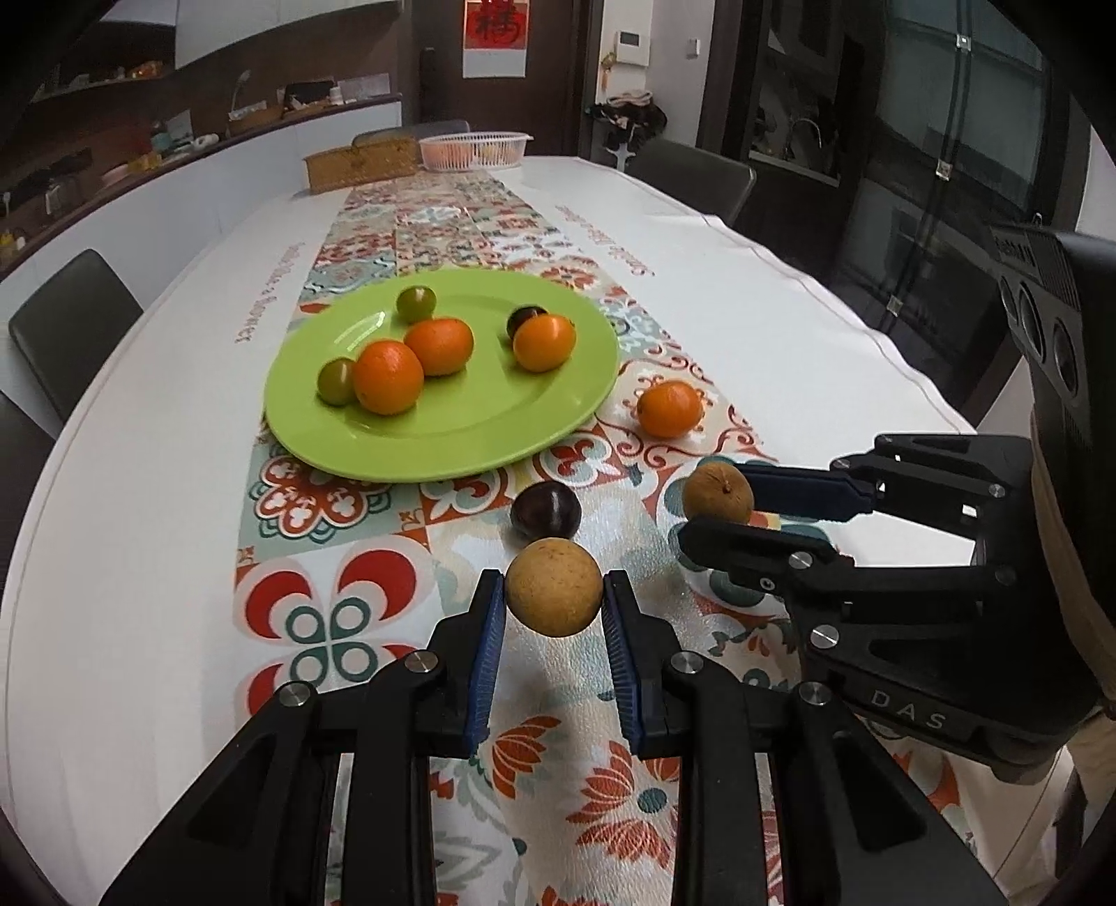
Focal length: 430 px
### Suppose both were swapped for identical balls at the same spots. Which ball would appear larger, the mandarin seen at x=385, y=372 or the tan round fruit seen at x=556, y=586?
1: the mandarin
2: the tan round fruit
2

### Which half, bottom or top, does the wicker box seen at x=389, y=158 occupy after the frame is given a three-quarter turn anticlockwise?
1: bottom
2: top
2

